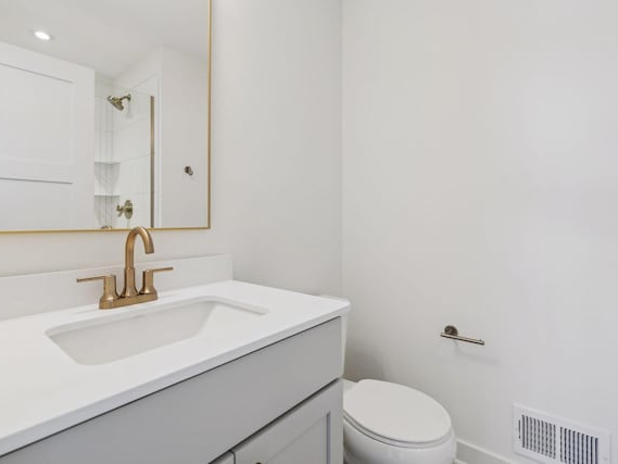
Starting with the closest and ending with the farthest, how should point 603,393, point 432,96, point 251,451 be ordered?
point 251,451 → point 603,393 → point 432,96

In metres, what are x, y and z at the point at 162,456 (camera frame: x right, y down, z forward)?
(-0.21, 0.33, 0.49)

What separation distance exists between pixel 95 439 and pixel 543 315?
57.6 inches

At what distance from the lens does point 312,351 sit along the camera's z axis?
0.77 m

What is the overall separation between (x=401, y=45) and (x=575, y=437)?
1766 millimetres

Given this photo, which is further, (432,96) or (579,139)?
(432,96)

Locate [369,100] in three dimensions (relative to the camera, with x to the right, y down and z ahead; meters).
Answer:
(0.31, -0.67, 1.75)

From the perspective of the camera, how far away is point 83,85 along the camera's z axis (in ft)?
2.99

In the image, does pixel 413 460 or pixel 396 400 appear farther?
pixel 396 400

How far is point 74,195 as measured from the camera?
2.94ft

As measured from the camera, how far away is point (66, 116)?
2.87 feet

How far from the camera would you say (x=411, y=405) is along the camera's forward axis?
1.23 metres

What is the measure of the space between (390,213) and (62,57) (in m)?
1.37

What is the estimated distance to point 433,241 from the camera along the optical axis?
1.56m

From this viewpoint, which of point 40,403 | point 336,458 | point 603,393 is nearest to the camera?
point 40,403

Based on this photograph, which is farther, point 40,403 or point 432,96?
point 432,96

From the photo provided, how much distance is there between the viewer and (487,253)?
142 cm

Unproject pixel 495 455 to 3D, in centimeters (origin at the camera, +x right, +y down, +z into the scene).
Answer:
(77, 92, 141)

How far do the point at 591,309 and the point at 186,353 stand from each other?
4.53 feet

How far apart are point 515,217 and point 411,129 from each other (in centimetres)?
60

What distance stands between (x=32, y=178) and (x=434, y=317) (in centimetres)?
155

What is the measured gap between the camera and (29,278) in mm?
793

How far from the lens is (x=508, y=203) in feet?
4.50
